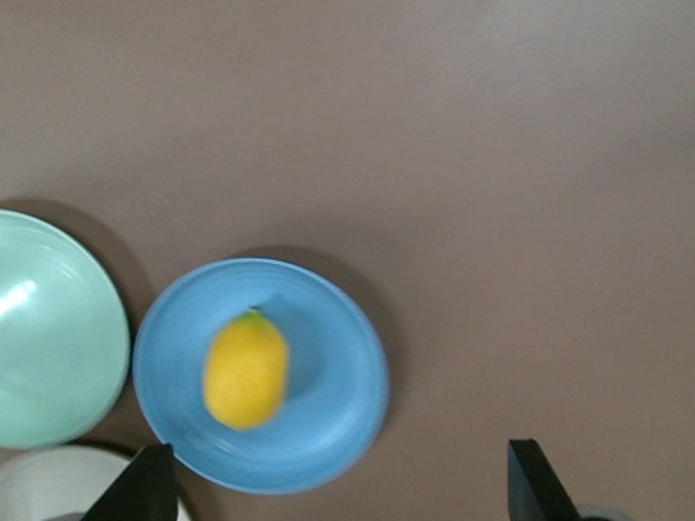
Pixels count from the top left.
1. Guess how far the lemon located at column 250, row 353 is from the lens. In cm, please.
39.9 cm
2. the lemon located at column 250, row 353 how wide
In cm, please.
5.9 cm
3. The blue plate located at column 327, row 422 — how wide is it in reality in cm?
19.4 cm
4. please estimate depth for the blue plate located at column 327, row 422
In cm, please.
45.0 cm
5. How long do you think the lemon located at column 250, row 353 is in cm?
8.6 cm
